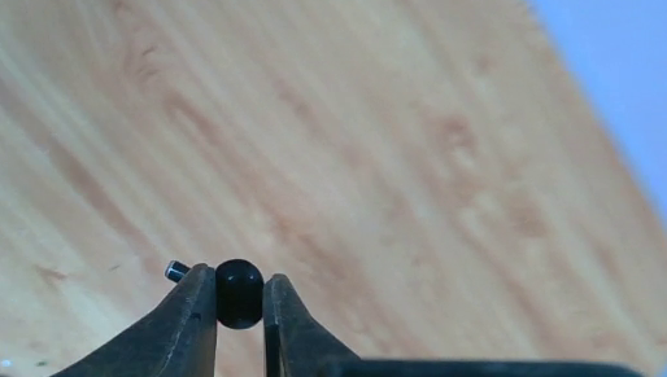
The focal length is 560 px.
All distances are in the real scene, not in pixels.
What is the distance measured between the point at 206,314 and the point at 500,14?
527mm

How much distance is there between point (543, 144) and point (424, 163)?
0.139 meters

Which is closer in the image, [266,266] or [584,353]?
[266,266]

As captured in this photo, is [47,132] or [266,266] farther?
[266,266]

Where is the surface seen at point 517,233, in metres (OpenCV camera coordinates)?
(0.177, 0.045, 0.572)

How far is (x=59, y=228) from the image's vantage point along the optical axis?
39.2 cm

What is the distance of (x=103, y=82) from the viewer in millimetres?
409

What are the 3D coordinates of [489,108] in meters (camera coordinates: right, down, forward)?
(0.147, -0.076, 0.561)

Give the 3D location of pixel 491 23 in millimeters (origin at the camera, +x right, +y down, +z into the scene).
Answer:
(148, -158, 565)

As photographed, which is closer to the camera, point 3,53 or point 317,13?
point 3,53

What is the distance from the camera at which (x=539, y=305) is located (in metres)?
0.581

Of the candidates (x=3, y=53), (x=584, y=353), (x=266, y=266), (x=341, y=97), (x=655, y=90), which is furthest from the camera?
(x=584, y=353)

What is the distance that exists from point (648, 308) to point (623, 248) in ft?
0.251

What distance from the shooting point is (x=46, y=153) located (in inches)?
15.36

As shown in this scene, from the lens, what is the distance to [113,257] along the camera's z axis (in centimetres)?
40.8

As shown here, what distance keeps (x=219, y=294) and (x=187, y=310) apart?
29mm

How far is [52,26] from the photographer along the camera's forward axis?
395 mm

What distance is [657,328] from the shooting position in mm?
650

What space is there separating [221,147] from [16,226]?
167 millimetres

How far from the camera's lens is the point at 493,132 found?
563 mm

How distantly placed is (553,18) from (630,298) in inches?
12.08

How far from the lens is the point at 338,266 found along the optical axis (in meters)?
0.489

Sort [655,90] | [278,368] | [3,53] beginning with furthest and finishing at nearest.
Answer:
[655,90]
[3,53]
[278,368]
